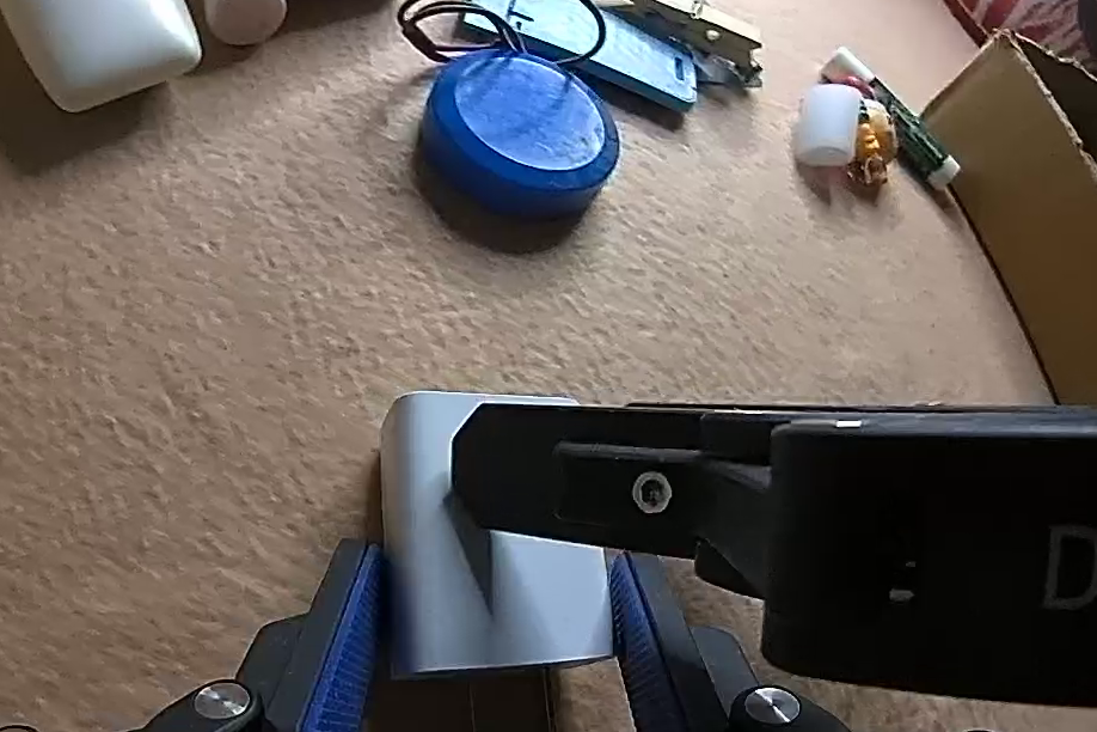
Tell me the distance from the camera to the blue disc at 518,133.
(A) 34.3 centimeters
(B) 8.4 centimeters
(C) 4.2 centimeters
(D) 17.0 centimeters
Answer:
D
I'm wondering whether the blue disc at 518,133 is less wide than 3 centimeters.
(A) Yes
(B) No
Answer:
B
